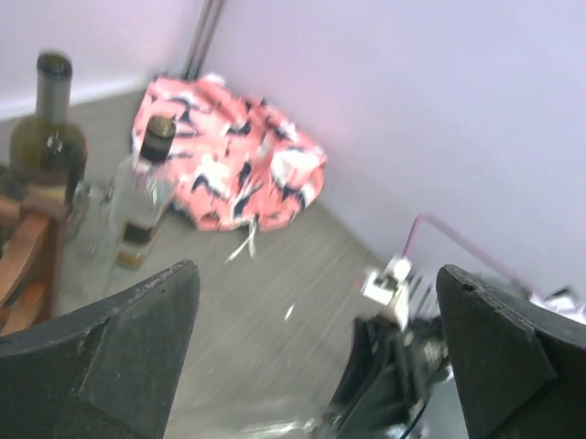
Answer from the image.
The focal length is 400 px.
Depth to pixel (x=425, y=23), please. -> About 663 mm from the camera.
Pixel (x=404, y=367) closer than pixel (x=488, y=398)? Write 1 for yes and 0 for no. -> 0
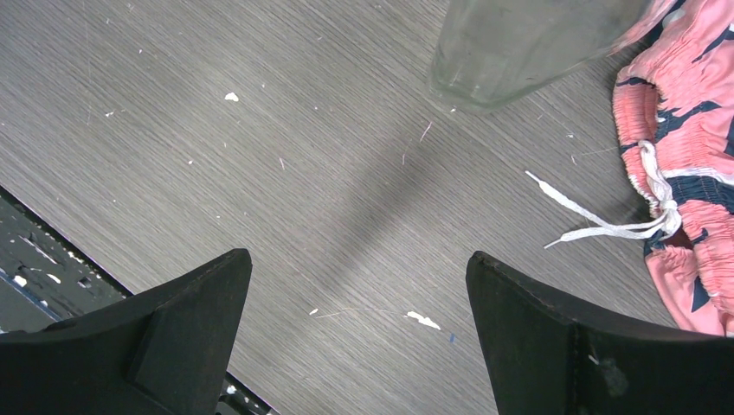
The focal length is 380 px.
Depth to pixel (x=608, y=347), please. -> About 64 mm from the camera.
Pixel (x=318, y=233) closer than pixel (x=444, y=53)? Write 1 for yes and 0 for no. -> 0
